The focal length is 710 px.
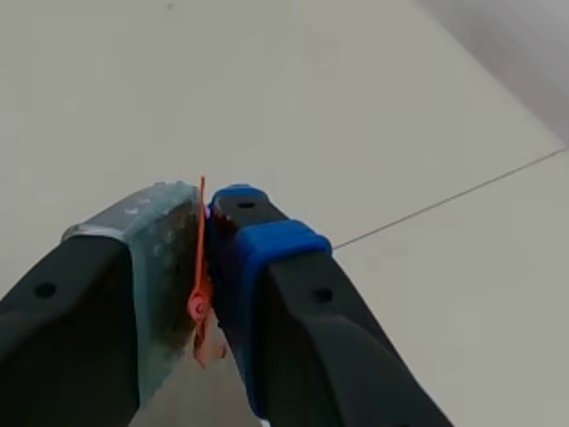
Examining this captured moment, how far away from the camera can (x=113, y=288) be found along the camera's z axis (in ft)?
0.311

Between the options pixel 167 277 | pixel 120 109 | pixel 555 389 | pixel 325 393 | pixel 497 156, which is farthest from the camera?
pixel 497 156

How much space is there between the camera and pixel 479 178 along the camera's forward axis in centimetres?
43.0

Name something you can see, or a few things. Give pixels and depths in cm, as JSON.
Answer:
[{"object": "thin orange handle", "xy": [200, 281], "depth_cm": 12.4}]

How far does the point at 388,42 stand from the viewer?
49.5 cm

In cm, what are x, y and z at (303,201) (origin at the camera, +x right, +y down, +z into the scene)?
(1.0, -0.6, 37.6)

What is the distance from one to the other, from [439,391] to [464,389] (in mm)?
14

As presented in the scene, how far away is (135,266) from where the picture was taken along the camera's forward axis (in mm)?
102

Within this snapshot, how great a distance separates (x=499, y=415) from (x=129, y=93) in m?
0.250

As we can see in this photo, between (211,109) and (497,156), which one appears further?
(497,156)

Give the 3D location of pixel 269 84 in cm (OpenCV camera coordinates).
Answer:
(-0.9, -7.8, 42.8)

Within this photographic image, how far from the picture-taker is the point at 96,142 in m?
0.359

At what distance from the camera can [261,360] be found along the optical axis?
0.334 ft

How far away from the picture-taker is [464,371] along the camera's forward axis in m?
0.338

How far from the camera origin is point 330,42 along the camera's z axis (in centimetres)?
47.3

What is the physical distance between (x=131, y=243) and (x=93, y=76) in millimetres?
308

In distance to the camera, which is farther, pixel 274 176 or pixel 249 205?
pixel 274 176

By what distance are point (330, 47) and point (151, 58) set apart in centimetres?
12.5
